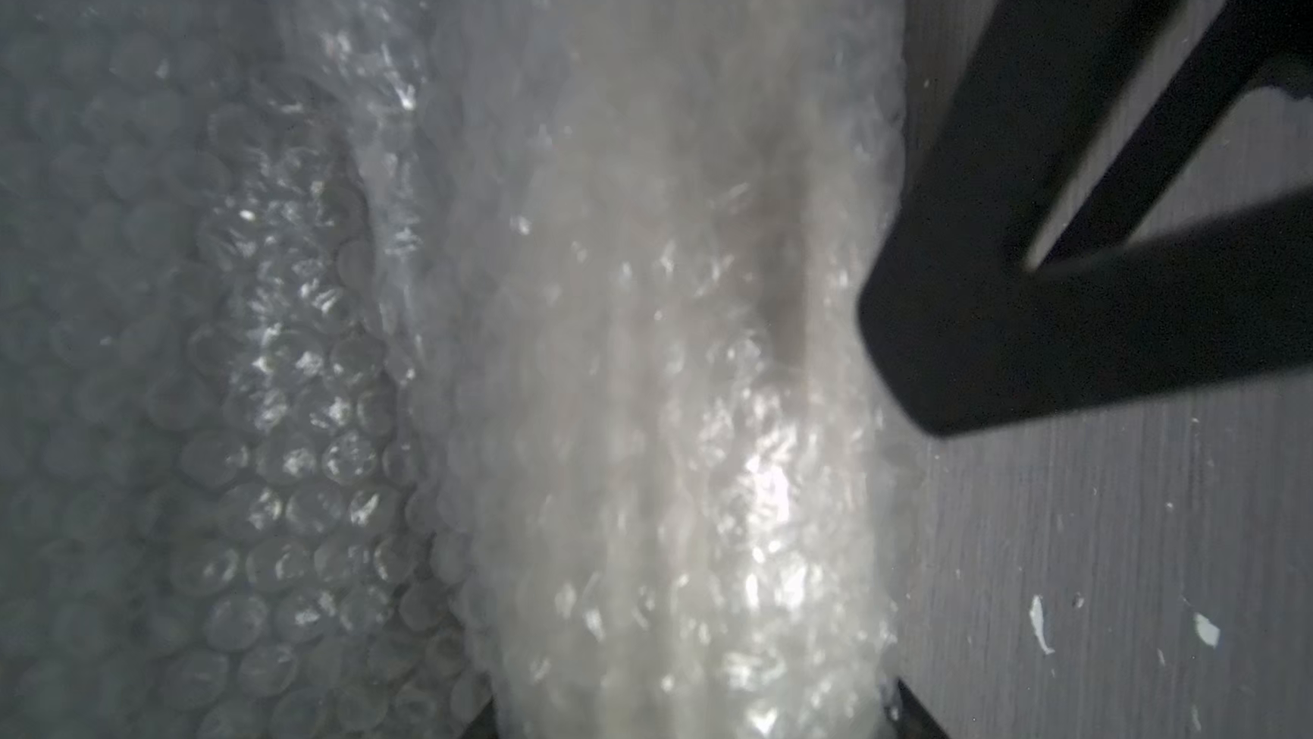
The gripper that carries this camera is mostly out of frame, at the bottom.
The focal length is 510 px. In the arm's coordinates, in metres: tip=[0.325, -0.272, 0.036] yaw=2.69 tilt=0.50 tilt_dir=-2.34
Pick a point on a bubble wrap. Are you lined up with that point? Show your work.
Bubble wrap: pixel (217, 687)
Where the gripper would land: (673, 664)
Error right in the image ≈ -0.087 m
Error up in the image ≈ 0.003 m
Image right, in the arm's axes = (cos(yaw), sin(yaw)) = (cos(2.69), sin(2.69)) = (-0.900, 0.436)
Image up, in the arm's axes = (-sin(yaw), cos(yaw)) = (-0.436, -0.900)
Move = error right × image right + error up × image up = -0.087 × (-0.900, 0.436) + 0.003 × (-0.436, -0.900) = (0.077, -0.041) m
Goal = tip + move = (0.325, -0.272) + (0.077, -0.041) = (0.402, -0.313) m
Length of the move = √(0.077² + (-0.041)²) = 0.087 m
Lined up (within 0.02 m)? 0.087 ≥ 0.02, so no
